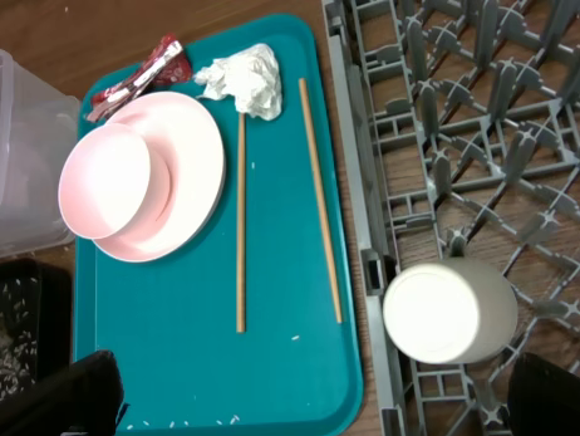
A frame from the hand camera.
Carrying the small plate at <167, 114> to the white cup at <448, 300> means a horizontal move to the right in the frame.
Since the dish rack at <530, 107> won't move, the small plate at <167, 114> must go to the right in the image to meet it.
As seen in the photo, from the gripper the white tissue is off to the left.
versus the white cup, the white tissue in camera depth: farther
